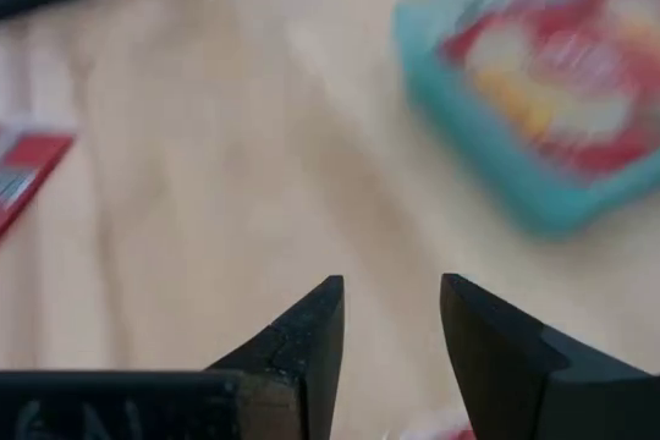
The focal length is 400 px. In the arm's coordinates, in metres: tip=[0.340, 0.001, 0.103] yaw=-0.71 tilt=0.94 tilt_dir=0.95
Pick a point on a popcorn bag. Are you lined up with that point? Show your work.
Popcorn bag: pixel (577, 91)
Spot straight below the gripper: (402, 374)
Error right in the picture ≈ 0.116 m
Error up in the picture ≈ 0.149 m
Picture right, in the arm's axes = (cos(yaw), sin(yaw)) = (cos(-0.71), sin(-0.71)) = (0.758, -0.652)
Picture up, in the arm's axes = (-sin(yaw), cos(yaw)) = (0.652, 0.758)
Move = error right × picture right + error up × picture up = 0.116 × (0.758, -0.652) + 0.149 × (0.652, 0.758) = (0.185, 0.037) m
Target = tip + move = (0.340, 0.001) + (0.185, 0.037) = (0.525, 0.038) m
Distance to move = √(0.185² + 0.037²) = 0.189 m
Lined up (within 0.02 m)? 0.189 ≥ 0.02, so no
